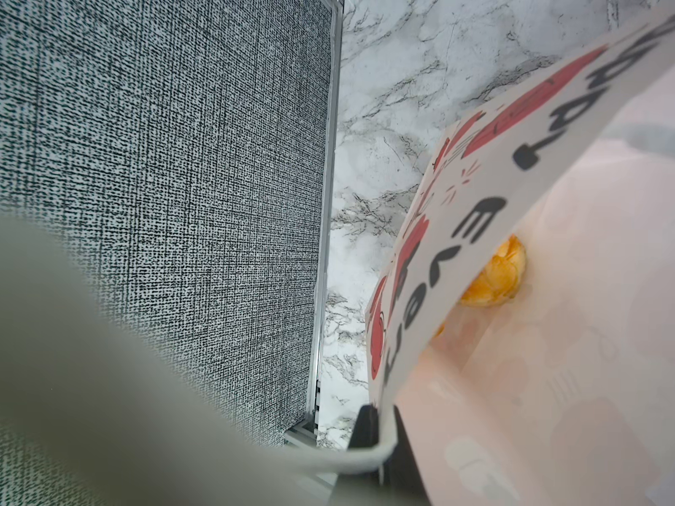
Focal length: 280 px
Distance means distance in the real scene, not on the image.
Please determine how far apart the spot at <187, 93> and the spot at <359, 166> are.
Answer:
8.5 in
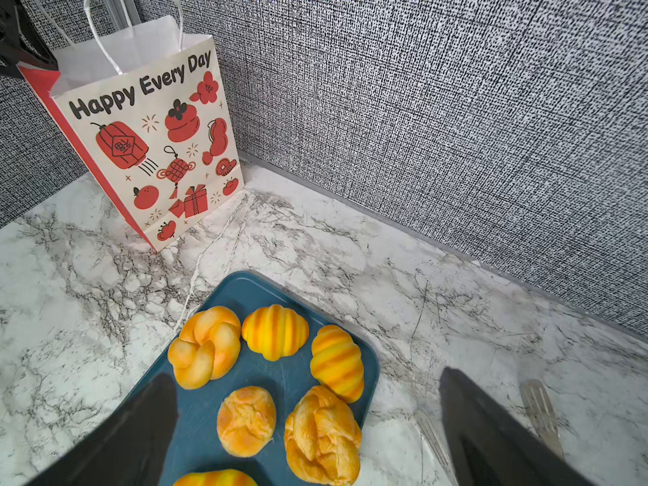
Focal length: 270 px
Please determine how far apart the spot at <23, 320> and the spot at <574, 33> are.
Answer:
31.0 in
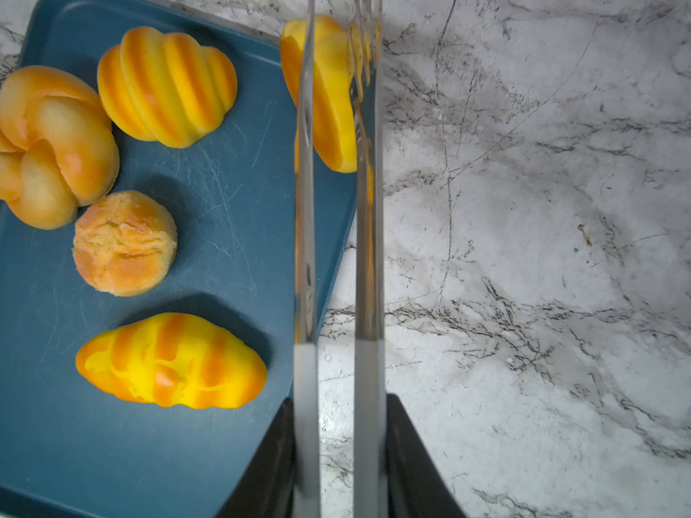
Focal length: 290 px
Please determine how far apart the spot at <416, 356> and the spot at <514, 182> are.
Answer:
5.9 in
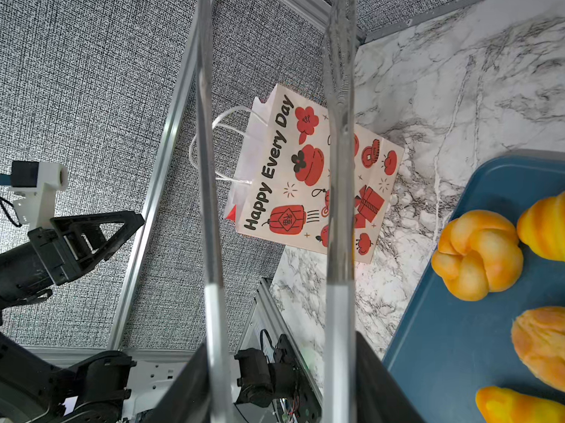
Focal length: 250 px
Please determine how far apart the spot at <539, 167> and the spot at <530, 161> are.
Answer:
0.4 in
